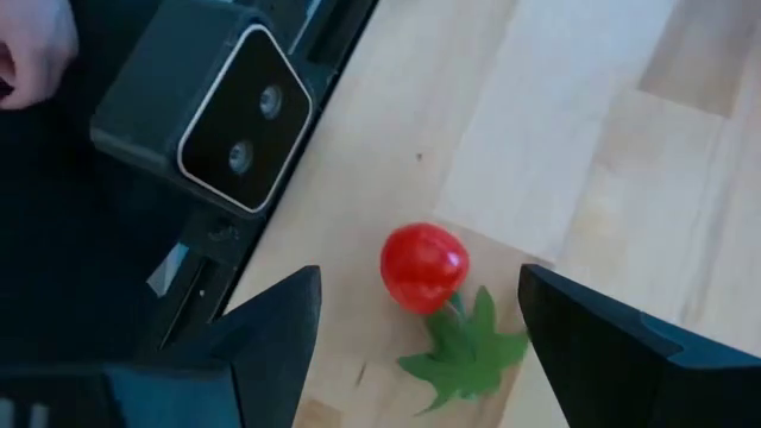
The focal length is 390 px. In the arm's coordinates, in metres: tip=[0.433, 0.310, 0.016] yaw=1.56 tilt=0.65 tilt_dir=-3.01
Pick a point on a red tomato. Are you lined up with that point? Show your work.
Red tomato: pixel (423, 256)
Where the gripper would land, going straight down: (422, 282)
Error right in the image ≈ 0.001 m
Error up in the image ≈ 0.008 m
Image right, in the arm's axes = (cos(yaw), sin(yaw)) = (cos(1.56), sin(1.56)) = (0.011, 1.000)
Image up, in the arm's axes = (-sin(yaw), cos(yaw)) = (-1.000, 0.011)
Move = error right × image right + error up × image up = 0.001 × (0.011, 1.000) + 0.008 × (-1.000, 0.011) = (-0.008, 0.001) m
Goal = tip + move = (0.433, 0.310) + (-0.008, 0.001) = (0.425, 0.311) m
Length of the move = √((-0.008)² + 0.001²) = 0.008 m
Lined up (within 0.02 m)? 0.008 < 0.02, so yes
